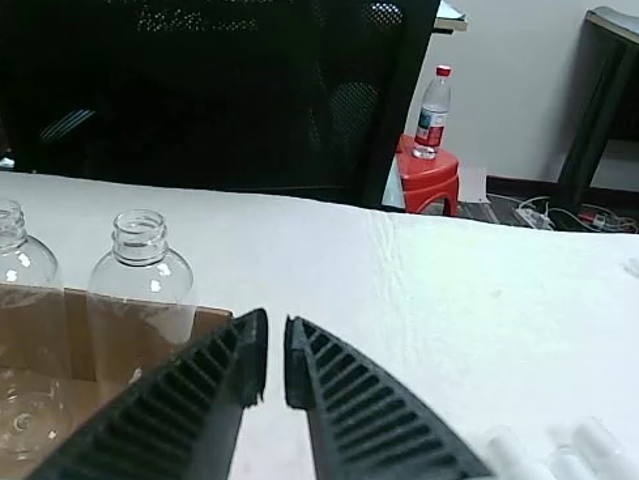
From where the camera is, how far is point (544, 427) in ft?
0.977

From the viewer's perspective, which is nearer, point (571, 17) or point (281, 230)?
point (281, 230)

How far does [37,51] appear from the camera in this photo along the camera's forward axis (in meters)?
0.540

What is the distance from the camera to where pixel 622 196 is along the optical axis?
2.222 m

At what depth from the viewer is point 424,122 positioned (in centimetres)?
139.7

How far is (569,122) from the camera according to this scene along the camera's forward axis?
2.127m

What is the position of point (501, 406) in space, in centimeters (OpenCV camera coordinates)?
(9.3, 8.5, 30.7)

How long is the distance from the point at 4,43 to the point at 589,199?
6.942 feet

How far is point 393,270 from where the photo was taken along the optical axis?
1.309 ft

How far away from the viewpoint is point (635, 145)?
211.7cm

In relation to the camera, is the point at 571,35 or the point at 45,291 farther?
the point at 571,35

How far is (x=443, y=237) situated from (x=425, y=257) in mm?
35

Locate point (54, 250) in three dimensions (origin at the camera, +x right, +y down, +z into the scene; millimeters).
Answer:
(-167, 7, 367)

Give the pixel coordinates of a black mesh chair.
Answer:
[199, 67]

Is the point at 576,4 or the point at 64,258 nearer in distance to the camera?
the point at 64,258

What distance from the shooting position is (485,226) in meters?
0.465

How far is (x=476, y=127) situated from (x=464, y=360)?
1928 millimetres

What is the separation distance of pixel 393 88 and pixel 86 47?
0.288 m

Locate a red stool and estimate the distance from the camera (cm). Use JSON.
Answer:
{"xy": [433, 177], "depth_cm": 141.6}
